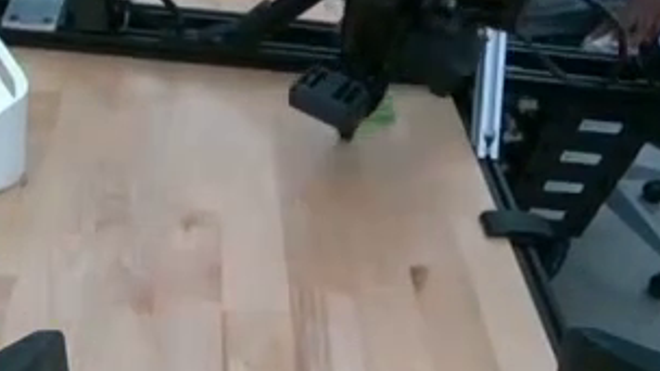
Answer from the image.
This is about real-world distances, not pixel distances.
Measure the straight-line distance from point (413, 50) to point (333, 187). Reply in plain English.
I'd say 4.9 inches.
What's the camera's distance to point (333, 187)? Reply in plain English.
About 23.2 inches.
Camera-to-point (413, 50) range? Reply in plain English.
About 21.8 inches from the camera.
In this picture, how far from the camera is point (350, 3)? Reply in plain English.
Estimated at 21.5 inches.
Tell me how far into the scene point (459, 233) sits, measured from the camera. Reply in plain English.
Close to 22.9 inches.
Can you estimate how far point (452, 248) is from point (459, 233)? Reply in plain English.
It's about 0.8 inches.
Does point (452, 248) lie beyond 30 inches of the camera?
no
